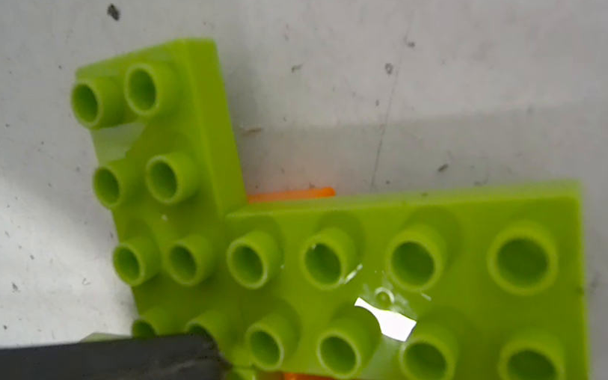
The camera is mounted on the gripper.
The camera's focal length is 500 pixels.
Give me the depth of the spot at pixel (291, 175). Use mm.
Roughly 114 millimetres.
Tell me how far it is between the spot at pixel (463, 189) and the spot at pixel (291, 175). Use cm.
4.1 centimetres or so.
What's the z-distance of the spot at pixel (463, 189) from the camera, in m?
It's about 0.086 metres away.
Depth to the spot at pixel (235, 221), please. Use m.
It's roughly 0.098 metres from the lens.
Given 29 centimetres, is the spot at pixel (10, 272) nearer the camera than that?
yes
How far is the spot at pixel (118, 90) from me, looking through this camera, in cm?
It's roughly 10.6 centimetres from the lens.
